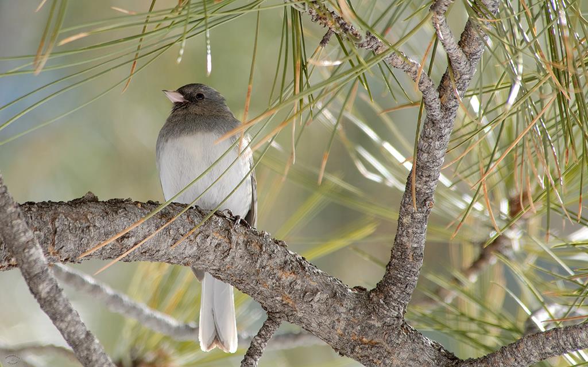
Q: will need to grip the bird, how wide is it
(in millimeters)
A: 55 mm
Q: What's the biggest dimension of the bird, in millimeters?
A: 164 mm
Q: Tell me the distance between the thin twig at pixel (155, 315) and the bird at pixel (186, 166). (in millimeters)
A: 100 mm
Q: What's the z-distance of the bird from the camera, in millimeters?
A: 566 mm
